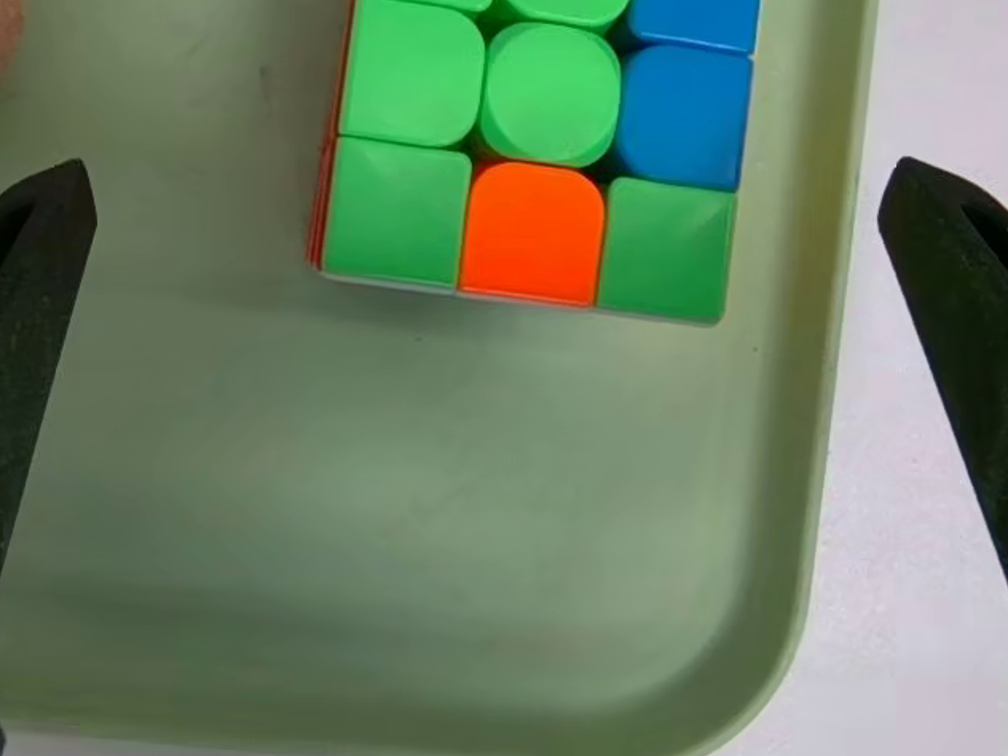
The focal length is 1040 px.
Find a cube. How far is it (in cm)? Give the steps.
Position in the image: (665, 220)
Edge pixels: (658, 315), (673, 185)
Apparent size = √((673 - 658)² + (315 - 185)²) = 131 px
True size ≈ 1.7 cm
Distance = focal length · true size / apparent size = 1040 · 1.7 / 131 = 13.5 cm
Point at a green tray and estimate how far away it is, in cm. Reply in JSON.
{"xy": [418, 523], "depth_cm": 19.0}
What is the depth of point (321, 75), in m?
0.189
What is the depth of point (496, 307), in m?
0.192
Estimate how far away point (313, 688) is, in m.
0.187
